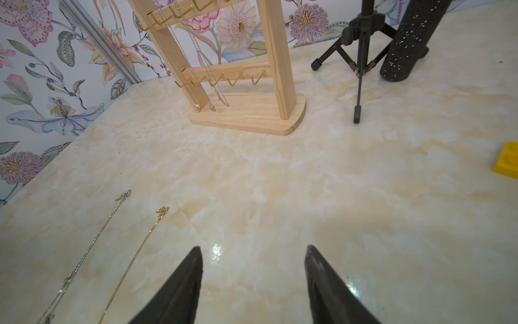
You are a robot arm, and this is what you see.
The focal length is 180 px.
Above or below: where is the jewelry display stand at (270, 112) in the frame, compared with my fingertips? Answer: Above.
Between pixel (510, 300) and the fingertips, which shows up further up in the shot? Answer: The fingertips.
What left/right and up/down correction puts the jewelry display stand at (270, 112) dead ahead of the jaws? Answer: 28 mm right, then 8 mm up.
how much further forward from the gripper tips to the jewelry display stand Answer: 253 mm.
